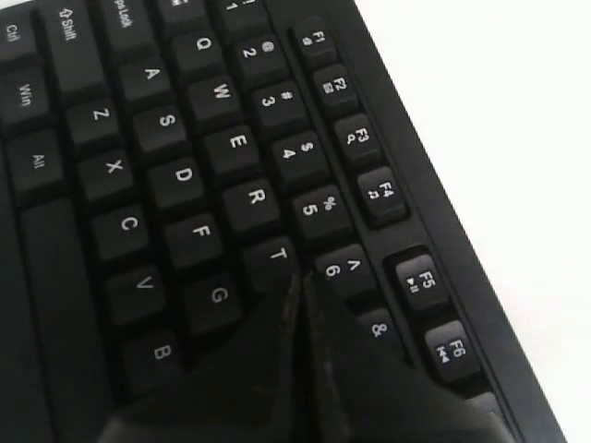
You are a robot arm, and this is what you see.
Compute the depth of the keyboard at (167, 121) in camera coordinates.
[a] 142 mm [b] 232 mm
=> [a]
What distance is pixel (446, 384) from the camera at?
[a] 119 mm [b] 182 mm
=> [a]
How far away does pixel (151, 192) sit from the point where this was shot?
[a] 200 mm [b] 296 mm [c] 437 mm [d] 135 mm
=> [d]
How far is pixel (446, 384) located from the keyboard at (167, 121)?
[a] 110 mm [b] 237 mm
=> [a]
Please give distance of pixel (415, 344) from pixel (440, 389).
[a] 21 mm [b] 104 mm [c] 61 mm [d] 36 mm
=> [c]
